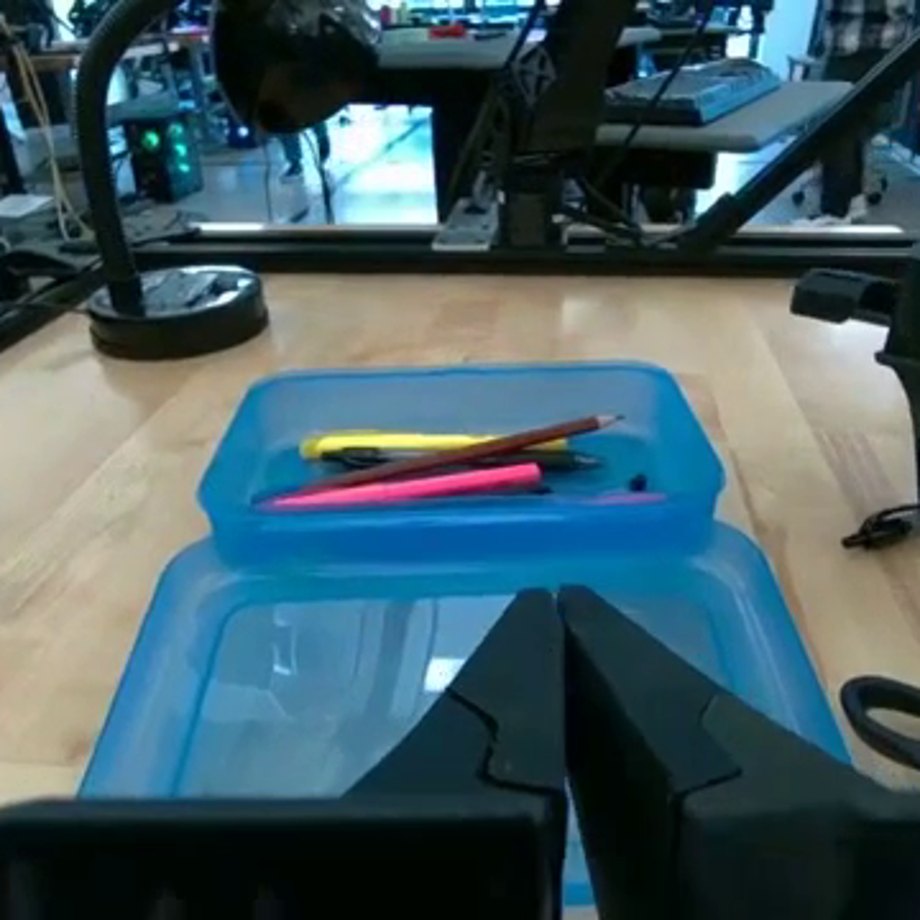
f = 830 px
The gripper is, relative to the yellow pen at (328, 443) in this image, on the right.
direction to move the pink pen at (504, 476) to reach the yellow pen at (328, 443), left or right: left
